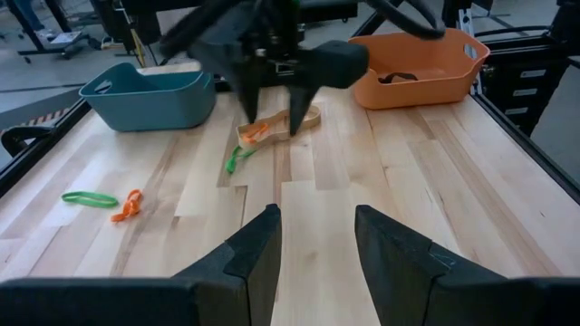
1. Which is nearest the camera out of pixel (67, 81) and pixel (102, 129)?
pixel (102, 129)
2. I want to know how far pixel (6, 109) is from the camera. (in meters) Number only.
2.681
3. What is the depth value of pixel (214, 98)? (in meters) Number only.
0.545
